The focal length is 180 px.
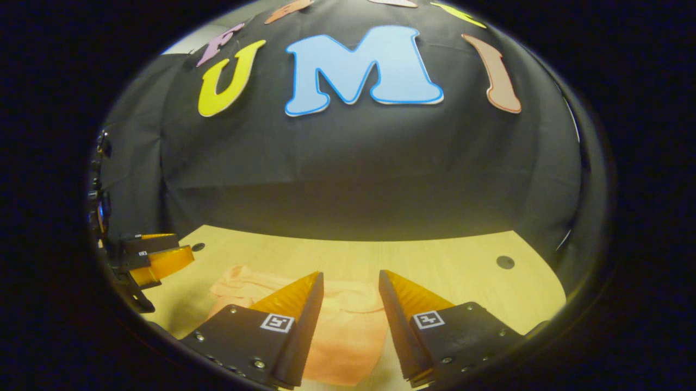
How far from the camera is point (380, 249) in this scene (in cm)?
37.8

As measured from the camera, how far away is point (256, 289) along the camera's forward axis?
243 mm

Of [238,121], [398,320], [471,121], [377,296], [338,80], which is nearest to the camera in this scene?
[398,320]

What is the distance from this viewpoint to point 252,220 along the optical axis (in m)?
0.46

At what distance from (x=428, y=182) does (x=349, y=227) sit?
0.21 m

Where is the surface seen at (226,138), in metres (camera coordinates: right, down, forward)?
(-0.359, -0.205, 0.387)

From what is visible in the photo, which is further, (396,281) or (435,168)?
(435,168)

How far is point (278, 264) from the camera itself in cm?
33.9

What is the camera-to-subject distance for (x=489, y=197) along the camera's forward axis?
325 mm

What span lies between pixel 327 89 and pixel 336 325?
0.49m

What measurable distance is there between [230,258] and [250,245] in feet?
0.25

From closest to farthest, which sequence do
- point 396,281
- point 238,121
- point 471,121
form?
point 396,281 → point 471,121 → point 238,121

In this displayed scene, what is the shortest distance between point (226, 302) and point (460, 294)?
0.41 metres

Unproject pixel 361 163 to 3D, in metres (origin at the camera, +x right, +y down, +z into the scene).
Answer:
(0.026, -0.086, 0.351)

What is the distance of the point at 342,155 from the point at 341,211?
14.3cm

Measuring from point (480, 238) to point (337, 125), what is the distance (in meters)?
0.47

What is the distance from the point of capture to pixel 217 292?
0.684 feet

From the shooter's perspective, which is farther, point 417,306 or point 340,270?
point 340,270

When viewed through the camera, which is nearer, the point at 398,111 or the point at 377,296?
the point at 377,296

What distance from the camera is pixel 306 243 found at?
0.42 m

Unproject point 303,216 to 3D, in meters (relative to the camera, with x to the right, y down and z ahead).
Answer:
(-0.113, 0.048, 0.420)

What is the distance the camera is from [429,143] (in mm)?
310

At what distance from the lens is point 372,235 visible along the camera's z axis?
1.348ft
